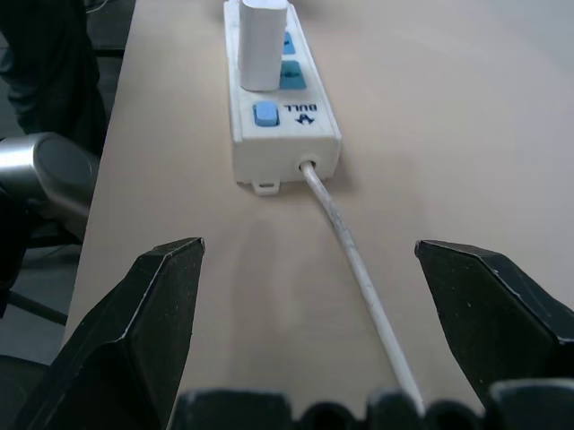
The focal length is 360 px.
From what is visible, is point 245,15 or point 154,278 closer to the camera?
point 154,278

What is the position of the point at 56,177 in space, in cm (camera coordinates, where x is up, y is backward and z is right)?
(3.8, -36.1, -23.3)

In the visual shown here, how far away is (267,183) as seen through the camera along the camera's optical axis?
20.0 centimetres

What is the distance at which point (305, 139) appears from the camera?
0.182m

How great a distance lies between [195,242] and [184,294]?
1.8 cm

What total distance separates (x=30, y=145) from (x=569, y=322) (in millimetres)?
423

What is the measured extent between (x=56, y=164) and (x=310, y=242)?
0.314 meters

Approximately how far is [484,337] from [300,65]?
192 millimetres

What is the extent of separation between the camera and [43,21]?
80.2 cm

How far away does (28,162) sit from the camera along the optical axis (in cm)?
34.0

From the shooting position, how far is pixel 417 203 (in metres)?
0.204

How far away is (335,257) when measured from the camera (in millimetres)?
180

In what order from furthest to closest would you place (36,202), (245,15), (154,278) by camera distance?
(36,202) → (245,15) → (154,278)

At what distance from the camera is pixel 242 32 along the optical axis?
0.179 m

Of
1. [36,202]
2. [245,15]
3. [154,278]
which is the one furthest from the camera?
[36,202]

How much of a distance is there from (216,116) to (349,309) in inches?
6.16

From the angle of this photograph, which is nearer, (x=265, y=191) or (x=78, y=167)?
(x=265, y=191)

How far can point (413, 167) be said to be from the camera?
225mm

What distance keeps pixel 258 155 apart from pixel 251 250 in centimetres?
4.9

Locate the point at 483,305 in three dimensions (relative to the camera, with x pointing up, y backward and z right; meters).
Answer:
(-0.019, -0.073, 0.042)

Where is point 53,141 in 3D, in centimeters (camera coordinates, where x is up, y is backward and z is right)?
(7.8, -37.2, -24.3)

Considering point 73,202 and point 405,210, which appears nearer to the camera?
point 405,210

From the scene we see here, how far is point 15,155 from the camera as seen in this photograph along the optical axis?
0.341 metres
